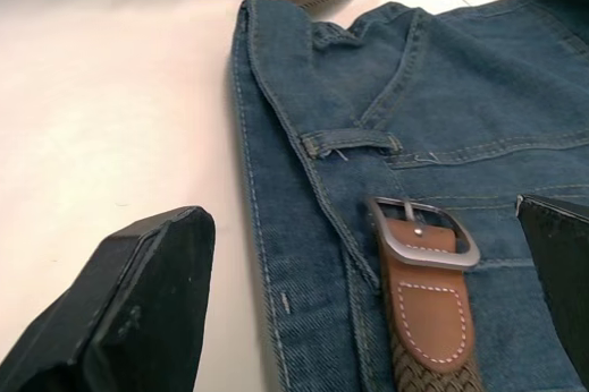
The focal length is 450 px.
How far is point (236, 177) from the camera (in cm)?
21.1
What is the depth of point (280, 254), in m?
0.169
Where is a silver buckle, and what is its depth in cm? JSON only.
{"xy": [419, 257], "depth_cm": 15.7}
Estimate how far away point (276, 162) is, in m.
0.201
